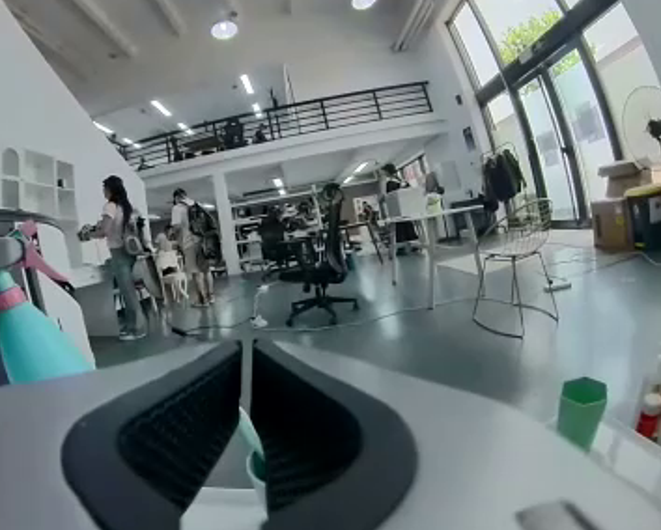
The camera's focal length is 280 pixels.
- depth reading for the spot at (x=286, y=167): 6.0 m
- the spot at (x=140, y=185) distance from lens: 3.6 m
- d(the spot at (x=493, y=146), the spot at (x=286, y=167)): 4.1 m
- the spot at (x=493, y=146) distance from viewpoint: 4.6 m
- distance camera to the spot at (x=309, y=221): 5.5 m
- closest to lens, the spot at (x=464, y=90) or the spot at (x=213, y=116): The spot at (x=464, y=90)
